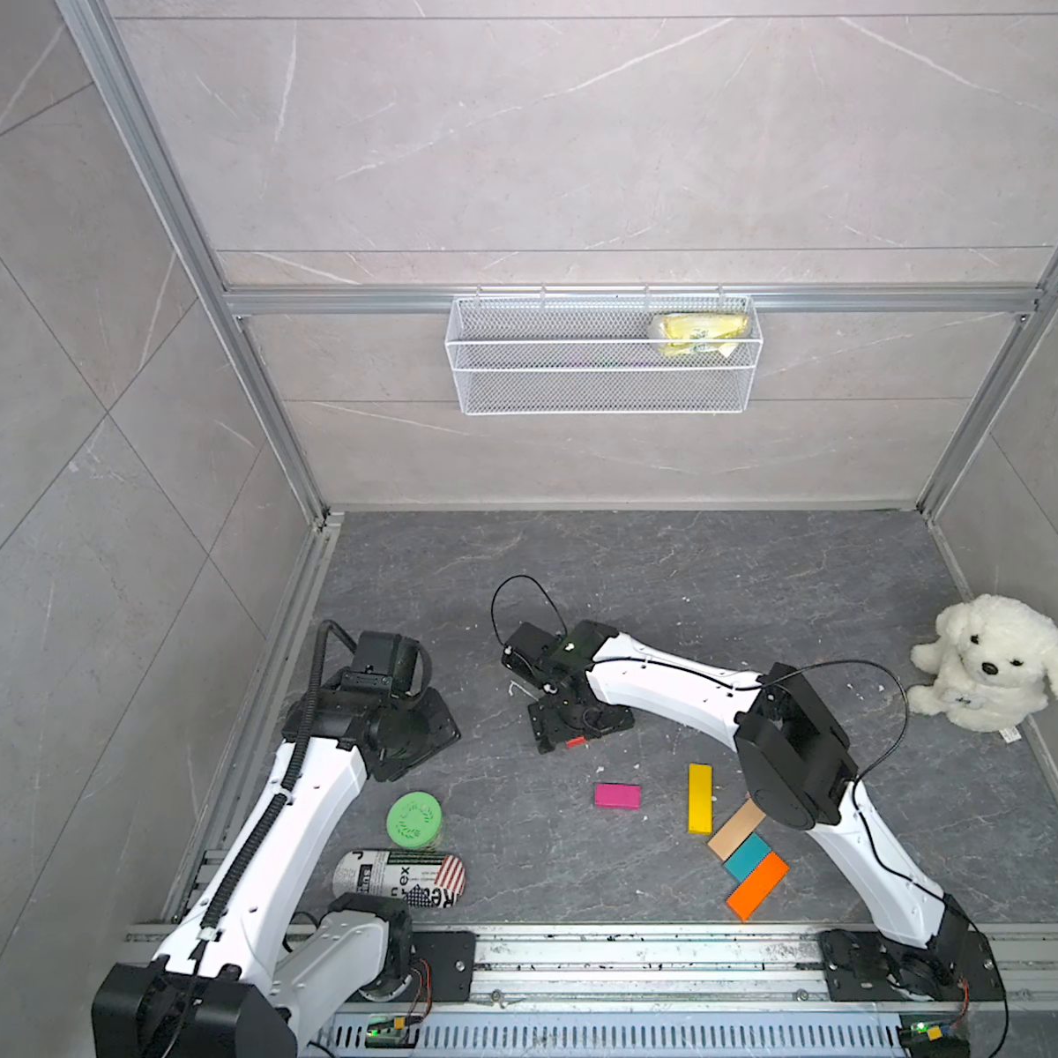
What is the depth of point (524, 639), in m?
0.771
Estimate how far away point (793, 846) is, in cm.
84.1
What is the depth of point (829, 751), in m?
0.592
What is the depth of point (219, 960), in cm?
40.2
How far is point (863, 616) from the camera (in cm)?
107.9
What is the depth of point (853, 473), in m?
1.213
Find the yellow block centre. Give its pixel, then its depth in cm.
(699, 804), 86.1 cm
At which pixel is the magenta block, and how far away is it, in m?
(616, 797), 0.881 m
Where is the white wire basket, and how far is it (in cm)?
(651, 359), 90.8 cm
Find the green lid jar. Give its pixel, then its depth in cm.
(413, 820), 81.8 cm
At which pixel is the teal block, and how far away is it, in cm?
(748, 857), 82.1 cm
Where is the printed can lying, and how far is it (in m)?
(420, 878), 0.782 m
